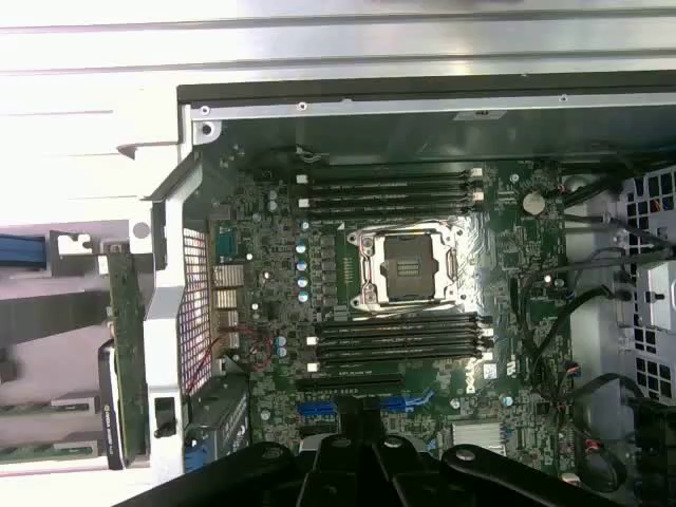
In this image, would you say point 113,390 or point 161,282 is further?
point 113,390

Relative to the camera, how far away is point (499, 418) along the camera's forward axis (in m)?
0.36

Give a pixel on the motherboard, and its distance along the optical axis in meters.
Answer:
(264, 306), 0.358 meters

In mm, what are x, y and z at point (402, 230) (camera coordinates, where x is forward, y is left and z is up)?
(361, -57, 24)

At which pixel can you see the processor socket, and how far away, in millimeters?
(407, 264), 360 millimeters

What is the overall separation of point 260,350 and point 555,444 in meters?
0.27

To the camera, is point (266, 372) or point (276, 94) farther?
point (266, 372)

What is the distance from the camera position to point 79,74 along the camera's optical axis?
380 mm

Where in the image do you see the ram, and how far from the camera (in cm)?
(399, 342), 36.0 cm

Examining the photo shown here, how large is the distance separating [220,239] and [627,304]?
1.210ft

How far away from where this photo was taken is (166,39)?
1.252 feet

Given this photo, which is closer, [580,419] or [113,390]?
[113,390]

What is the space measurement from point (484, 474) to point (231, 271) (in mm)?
267

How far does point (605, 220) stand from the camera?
38.4cm

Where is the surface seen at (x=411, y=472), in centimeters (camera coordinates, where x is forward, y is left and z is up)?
(9.3, -1.7, -4.8)

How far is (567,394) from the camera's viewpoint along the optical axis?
1.176ft

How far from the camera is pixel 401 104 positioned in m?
0.21

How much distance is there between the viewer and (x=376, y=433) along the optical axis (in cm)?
12.0

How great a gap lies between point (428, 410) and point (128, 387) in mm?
243

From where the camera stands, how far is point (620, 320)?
38.3 cm
